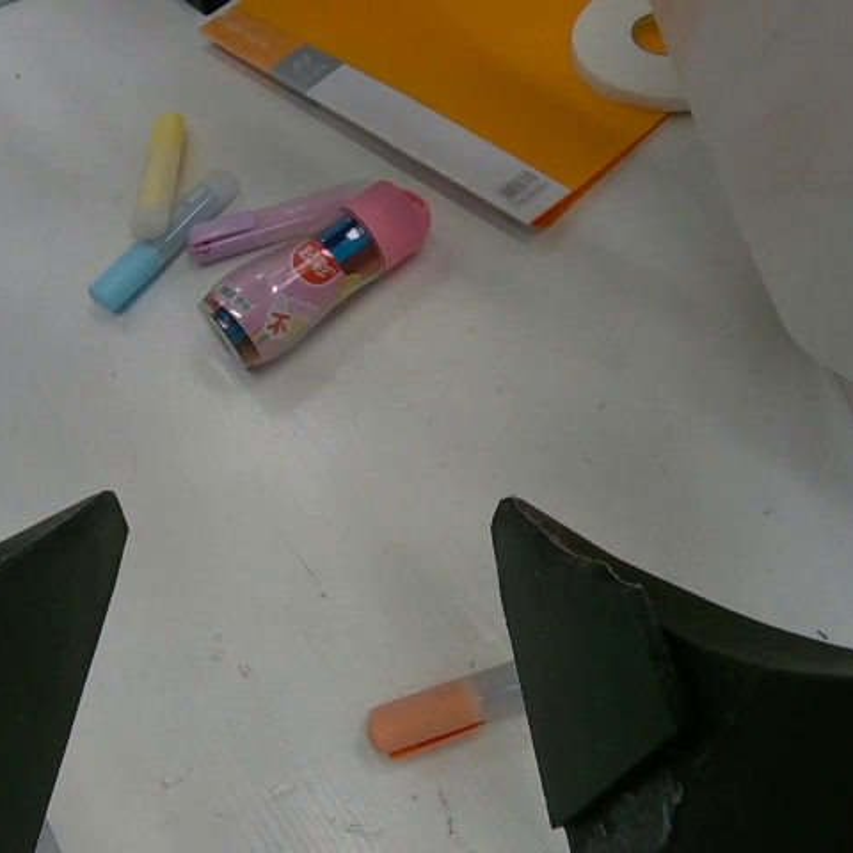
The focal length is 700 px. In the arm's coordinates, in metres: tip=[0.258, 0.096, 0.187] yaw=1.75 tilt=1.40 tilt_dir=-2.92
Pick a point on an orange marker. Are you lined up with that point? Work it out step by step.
Orange marker: at (429, 718)
Where the gripper would land if it went straight down: (400, 666)
Offset right in the image ≈ 0.012 m
Offset up in the image ≈ -0.023 m
Image right, in the arm's axes = (cos(yaw), sin(yaw)) = (cos(1.75), sin(1.75)) = (-0.178, 0.984)
Image up, in the arm's axes = (-sin(yaw), cos(yaw)) = (-0.984, -0.178)
Move = offset right * image right + offset up * image up = 0.012 * (-0.178, 0.984) + (-0.023) * (-0.984, -0.178) = (0.020, 0.016) m
Target = tip + move = (0.258, 0.096) + (0.020, 0.016) = (0.278, 0.112) m
Distance to move = sqrt(0.020^2 + 0.016^2) = 0.026 m
Lined up (within 0.02 m)? 0.026 >= 0.02, so no
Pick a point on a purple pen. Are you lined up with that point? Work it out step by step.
Purple pen: at (231, 235)
Where the gripper would land if it went straight down: (400, 666)
Offset right in the image ≈ -0.089 m
Offset up in the image ≈ 0.245 m
Image right, in the arm's axes = (cos(yaw), sin(yaw)) = (cos(1.75), sin(1.75)) = (-0.178, 0.984)
Image up, in the arm's axes = (-sin(yaw), cos(yaw)) = (-0.984, -0.178)
Move = offset right * image right + offset up * image up = -0.089 * (-0.178, 0.984) + 0.245 * (-0.984, -0.178) = (-0.225, -0.131) m
Target = tip + move = (0.258, 0.096) + (-0.225, -0.131) = (0.033, -0.035) m
Distance to move = sqrt((-0.225)^2 + (-0.131)^2) = 0.260 m
Lined up (within 0.02 m)? 0.260 >= 0.02, so no
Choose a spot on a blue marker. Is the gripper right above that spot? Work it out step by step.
Blue marker: at (125, 279)
Where the gripper would land if it went straight down: (400, 666)
Offset right in the image ≈ -0.154 m
Offset up in the image ≈ 0.222 m
Image right, in the arm's axes = (cos(yaw), sin(yaw)) = (cos(1.75), sin(1.75)) = (-0.178, 0.984)
Image up, in the arm's axes = (-sin(yaw), cos(yaw)) = (-0.984, -0.178)
Move = offset right * image right + offset up * image up = -0.154 * (-0.178, 0.984) + 0.222 * (-0.984, -0.178) = (-0.191, -0.191) m
Target = tip + move = (0.258, 0.096) + (-0.191, -0.191) = (0.067, -0.095) m
Distance to move = sqrt((-0.191)^2 + (-0.191)^2) = 0.270 m
Lined up (within 0.02 m)? 0.270 >= 0.02, so no
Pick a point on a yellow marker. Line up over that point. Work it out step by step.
Yellow marker: at (167, 137)
Where the gripper would land if it went straight down: (400, 666)
Offset right in the image ≈ -0.139 m
Offset up in the image ≈ 0.334 m
Image right, in the arm's axes = (cos(yaw), sin(yaw)) = (cos(1.75), sin(1.75)) = (-0.178, 0.984)
Image up, in the arm's axes = (-sin(yaw), cos(yaw)) = (-0.984, -0.178)
Move = offset right * image right + offset up * image up = -0.139 * (-0.178, 0.984) + 0.334 * (-0.984, -0.178) = (-0.304, -0.196) m
Target = tip + move = (0.258, 0.096) + (-0.304, -0.196) = (-0.046, -0.100) m
Distance to move = sqrt((-0.304)^2 + (-0.196)^2) = 0.362 m
Lined up before the move (within 0.02 m)? 0.362 >= 0.02, so no
